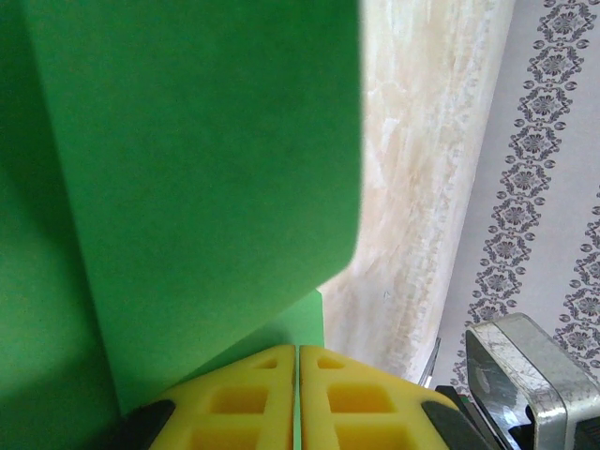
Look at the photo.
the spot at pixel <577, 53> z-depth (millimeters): 544
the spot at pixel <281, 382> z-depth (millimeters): 71
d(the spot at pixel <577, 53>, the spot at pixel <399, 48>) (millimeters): 588
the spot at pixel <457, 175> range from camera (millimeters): 377
